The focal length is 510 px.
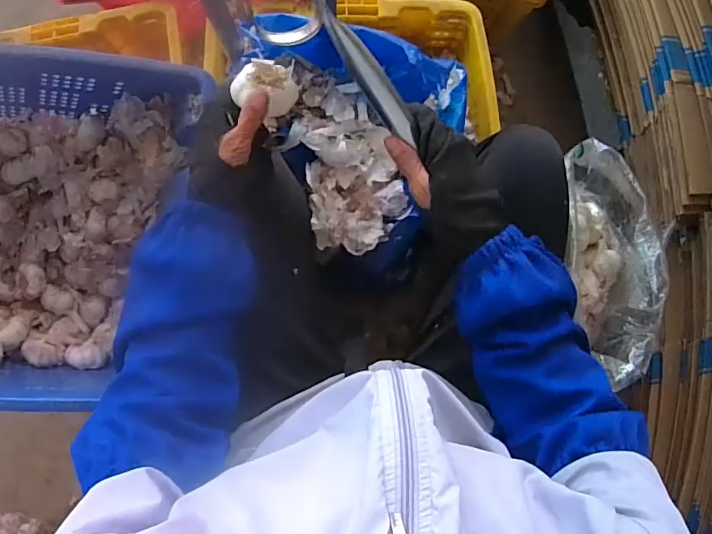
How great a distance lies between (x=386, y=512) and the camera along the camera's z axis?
248 millimetres

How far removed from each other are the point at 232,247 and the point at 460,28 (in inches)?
19.47

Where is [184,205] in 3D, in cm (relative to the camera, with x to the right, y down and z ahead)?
(-13.8, -5.0, 39.6)

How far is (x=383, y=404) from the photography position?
31.2 cm

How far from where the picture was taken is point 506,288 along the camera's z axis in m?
0.397

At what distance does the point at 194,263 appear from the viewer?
1.228 feet

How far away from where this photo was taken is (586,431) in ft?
1.186

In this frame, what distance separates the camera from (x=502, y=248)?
1.320ft

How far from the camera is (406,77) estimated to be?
0.555 m

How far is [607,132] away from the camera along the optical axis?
819 millimetres

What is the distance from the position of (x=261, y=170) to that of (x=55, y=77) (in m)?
0.310

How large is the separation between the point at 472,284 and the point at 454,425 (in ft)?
0.385

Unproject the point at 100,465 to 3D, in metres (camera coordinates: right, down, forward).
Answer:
(-0.171, 0.146, 0.311)

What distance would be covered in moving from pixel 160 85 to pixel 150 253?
0.264m

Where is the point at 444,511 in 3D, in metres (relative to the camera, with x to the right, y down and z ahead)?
(0.053, 0.126, 0.246)

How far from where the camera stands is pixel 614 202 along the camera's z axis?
0.603 m
